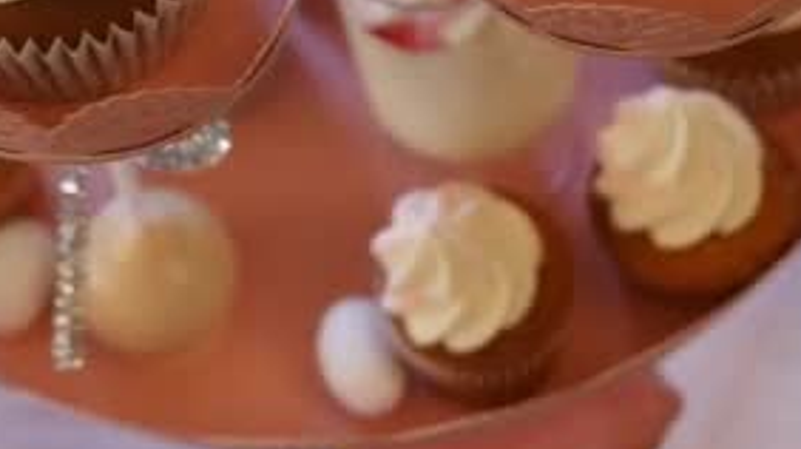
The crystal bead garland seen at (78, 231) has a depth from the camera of 61 cm.
